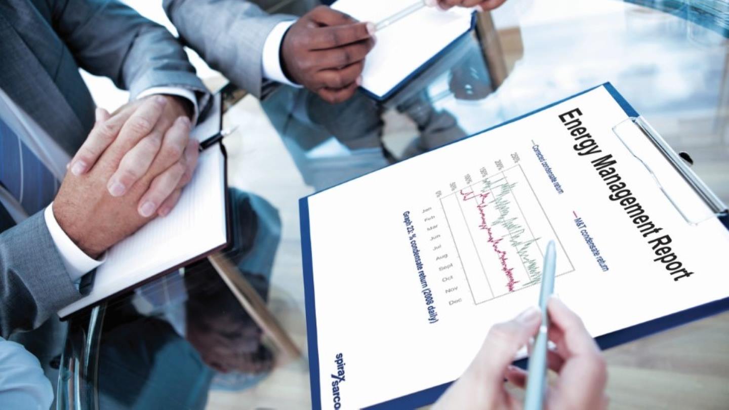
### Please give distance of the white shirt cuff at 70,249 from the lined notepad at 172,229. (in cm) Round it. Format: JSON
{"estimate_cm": 10}

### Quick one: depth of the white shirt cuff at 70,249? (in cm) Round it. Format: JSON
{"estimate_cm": 62}

